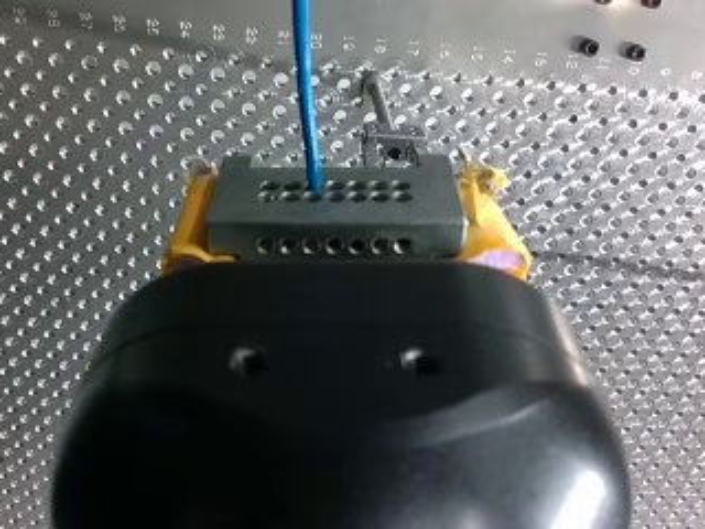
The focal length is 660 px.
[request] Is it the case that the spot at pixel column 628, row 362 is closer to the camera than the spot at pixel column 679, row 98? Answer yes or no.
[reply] no
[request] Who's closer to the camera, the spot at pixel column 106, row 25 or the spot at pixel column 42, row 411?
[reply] spot at pixel column 106, row 25
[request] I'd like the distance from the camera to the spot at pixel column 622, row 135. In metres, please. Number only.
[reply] 0.450
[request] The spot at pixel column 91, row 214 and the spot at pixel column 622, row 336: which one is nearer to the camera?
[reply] spot at pixel column 91, row 214
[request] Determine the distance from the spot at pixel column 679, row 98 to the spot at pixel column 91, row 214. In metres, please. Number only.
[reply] 0.401
